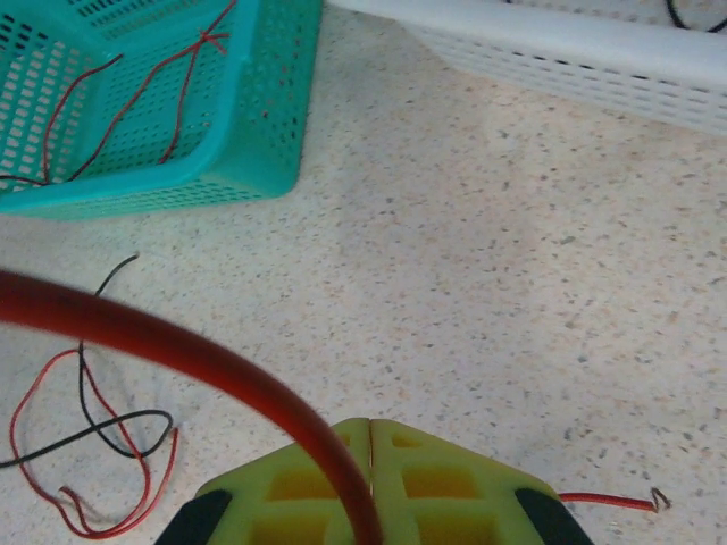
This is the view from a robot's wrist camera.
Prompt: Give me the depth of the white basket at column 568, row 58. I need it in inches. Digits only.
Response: 6.0

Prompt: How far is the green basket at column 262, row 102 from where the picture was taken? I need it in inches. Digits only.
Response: 10.2

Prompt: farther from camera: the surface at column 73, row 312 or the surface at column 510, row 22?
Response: surface at column 510, row 22

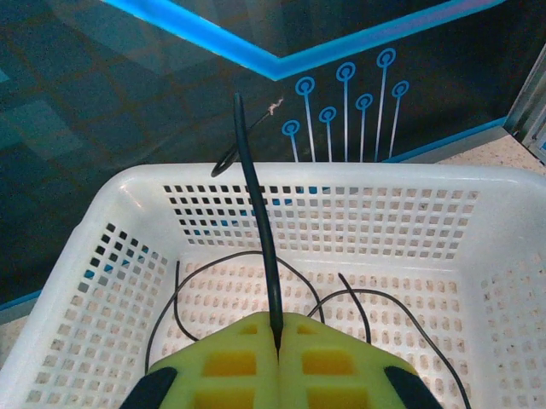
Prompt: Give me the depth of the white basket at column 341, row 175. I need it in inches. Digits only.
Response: 9.7

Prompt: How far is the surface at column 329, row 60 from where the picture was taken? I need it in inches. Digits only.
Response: 10.5

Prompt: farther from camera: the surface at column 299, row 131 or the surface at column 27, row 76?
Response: surface at column 299, row 131

